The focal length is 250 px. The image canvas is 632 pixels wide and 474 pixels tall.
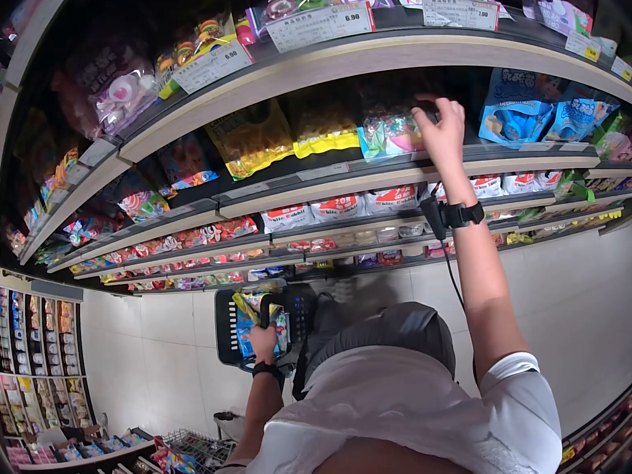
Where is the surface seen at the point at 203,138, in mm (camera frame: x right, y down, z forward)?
(-267, -237, 521)

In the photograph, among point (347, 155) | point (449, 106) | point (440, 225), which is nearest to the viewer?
point (449, 106)

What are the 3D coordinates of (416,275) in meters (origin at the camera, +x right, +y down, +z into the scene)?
(0.563, 0.214, 1.311)

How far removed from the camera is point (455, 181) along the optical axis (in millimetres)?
316

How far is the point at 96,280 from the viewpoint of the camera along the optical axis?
1320 millimetres

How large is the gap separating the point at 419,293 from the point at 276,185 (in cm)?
111.9

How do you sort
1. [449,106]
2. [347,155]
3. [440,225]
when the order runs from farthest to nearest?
[347,155], [440,225], [449,106]

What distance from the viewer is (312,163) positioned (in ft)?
1.604

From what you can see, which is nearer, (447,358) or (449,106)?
(449,106)

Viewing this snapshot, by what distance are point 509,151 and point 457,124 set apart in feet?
0.626

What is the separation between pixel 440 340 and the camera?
1.343 feet

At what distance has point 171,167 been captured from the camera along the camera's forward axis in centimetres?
52.1

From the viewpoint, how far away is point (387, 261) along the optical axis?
1232 mm

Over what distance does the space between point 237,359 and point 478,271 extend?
46.03 inches

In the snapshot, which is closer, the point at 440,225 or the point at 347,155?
the point at 440,225

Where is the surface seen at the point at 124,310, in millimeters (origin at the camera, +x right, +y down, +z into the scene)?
(-1898, 711, 1847)

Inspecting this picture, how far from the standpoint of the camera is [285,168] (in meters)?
0.493

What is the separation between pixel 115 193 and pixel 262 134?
456 mm

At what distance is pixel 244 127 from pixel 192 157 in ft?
0.481

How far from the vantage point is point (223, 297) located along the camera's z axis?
112.2cm

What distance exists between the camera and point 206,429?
1.369 metres

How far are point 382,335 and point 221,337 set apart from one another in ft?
2.944
